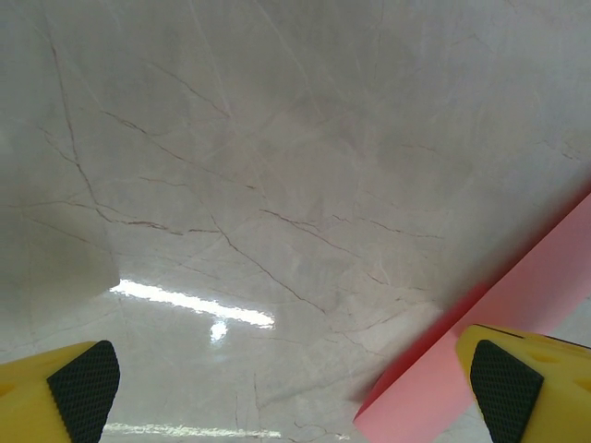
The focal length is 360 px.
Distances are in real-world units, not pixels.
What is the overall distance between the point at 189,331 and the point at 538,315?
155 mm

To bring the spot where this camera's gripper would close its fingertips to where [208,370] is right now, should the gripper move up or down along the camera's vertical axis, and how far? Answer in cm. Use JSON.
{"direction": "down", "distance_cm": 2.1}

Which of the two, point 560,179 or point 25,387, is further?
point 560,179

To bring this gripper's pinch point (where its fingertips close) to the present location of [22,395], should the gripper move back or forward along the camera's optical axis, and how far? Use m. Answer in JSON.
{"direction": "back", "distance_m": 0.028}

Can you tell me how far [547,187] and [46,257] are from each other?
0.702ft

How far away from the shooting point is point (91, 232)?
4.01 inches

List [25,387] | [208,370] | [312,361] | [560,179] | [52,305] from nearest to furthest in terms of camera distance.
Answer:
1. [25,387]
2. [52,305]
3. [208,370]
4. [312,361]
5. [560,179]

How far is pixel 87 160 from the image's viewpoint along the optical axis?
9.5 cm

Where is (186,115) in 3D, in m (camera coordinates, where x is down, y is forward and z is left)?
(-0.030, 0.101, 0.029)

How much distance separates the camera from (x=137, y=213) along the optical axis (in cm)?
10.5

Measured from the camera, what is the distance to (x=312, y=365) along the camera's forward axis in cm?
15.9

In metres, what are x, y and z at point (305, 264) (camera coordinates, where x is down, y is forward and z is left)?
(0.016, 0.137, -0.006)

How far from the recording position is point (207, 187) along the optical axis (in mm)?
111

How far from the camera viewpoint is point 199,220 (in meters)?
0.113

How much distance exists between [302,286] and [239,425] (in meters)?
0.070

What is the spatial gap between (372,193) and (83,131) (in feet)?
0.315

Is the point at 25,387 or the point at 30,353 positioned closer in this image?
the point at 25,387

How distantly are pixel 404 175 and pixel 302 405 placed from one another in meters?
0.113

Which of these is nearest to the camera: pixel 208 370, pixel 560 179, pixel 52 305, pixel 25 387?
pixel 25 387

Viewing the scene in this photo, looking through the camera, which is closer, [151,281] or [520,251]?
[151,281]

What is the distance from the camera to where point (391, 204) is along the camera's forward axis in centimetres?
14.3

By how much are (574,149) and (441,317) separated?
0.106 metres

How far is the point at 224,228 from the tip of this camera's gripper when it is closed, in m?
0.047

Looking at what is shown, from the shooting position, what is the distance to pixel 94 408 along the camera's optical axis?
8.4 cm

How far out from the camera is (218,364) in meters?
0.138

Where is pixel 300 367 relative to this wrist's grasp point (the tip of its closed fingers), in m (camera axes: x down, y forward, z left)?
(0.028, 0.064, -0.004)

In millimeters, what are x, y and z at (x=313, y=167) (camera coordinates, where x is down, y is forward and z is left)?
(-19, 123, -8)
